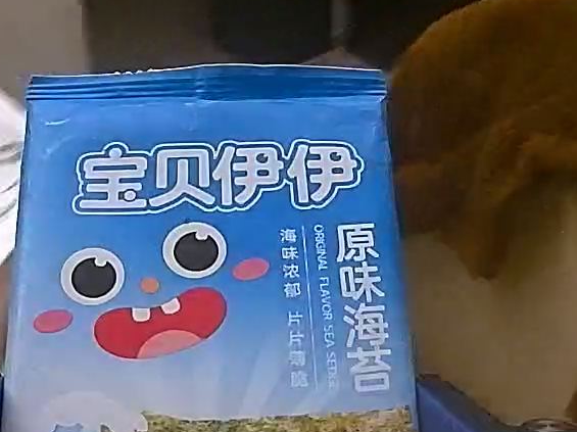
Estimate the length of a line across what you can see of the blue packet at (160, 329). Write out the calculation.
Physical size ≈ 7.0 cm
Edges: (9, 328), (409, 333)
Size in pixels = √((409 - 9)² + (333 - 328)²) = 400 px
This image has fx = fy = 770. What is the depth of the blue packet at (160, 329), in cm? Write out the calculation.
Distance = focal length · physical size / size in pixels = 770 · 7.0 / 400 = 13.5 cm
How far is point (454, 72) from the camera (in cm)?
71.0
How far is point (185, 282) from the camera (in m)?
0.133
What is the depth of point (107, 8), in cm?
300.4
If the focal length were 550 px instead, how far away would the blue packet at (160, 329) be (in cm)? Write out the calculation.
Distance = focal length · physical size / size in pixels = 550 · 7.0 / 400 = 9.6 cm
